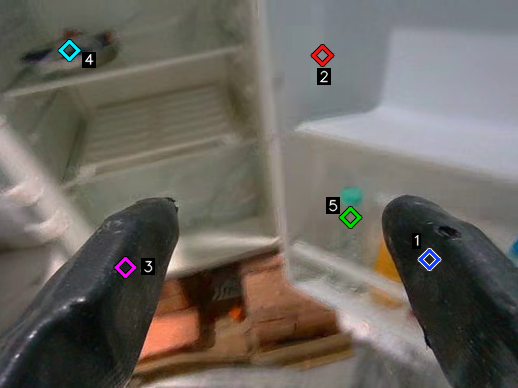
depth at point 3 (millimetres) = 65
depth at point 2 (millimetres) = 362
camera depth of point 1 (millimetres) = 77
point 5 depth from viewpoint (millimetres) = 460
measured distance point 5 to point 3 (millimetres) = 424
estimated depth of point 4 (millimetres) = 505
